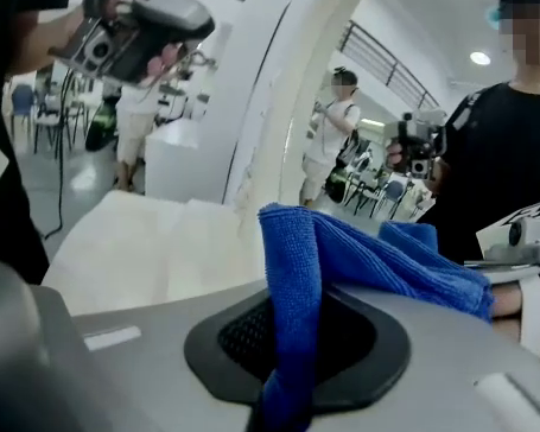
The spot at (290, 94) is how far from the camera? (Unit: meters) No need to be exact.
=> 0.23 meters
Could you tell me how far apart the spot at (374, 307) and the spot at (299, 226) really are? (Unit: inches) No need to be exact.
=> 2 inches
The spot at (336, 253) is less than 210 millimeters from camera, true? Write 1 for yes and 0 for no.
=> 1
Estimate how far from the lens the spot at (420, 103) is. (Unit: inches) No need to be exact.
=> 115 inches
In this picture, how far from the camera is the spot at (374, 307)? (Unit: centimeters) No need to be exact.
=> 7 centimeters
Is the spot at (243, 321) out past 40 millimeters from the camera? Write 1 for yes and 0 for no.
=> 1
